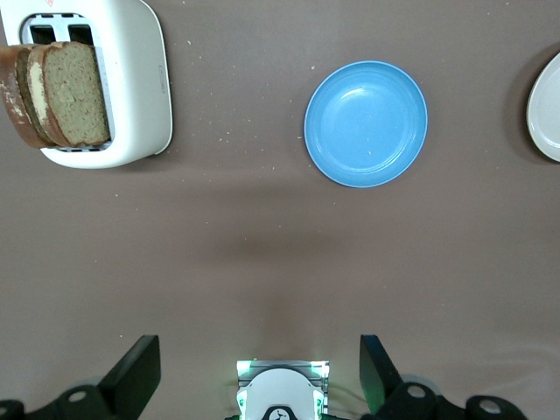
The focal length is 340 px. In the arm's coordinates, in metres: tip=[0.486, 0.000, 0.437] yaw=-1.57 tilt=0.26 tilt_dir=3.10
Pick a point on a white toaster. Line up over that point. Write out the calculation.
White toaster: pixel (132, 71)
Spot straight below the gripper: (278, 161)
Error right in the image: about -0.172 m
Error up in the image: about 0.141 m
Image right, in the arm's axes = (cos(yaw), sin(yaw)) = (cos(-1.57), sin(-1.57)) = (0.001, -1.000)
Image up, in the arm's axes = (-sin(yaw), cos(yaw)) = (1.000, 0.001)
Move = error right * image right + error up * image up = -0.172 * (0.001, -1.000) + 0.141 * (1.000, 0.001) = (0.141, 0.172) m
New position = tip + move = (0.486, 0.000) + (0.141, 0.172) = (0.627, 0.172) m
Distance to move = sqrt(0.141^2 + 0.172^2) = 0.222 m
Lined up already (within 0.02 m)? 0.222 >= 0.02, so no
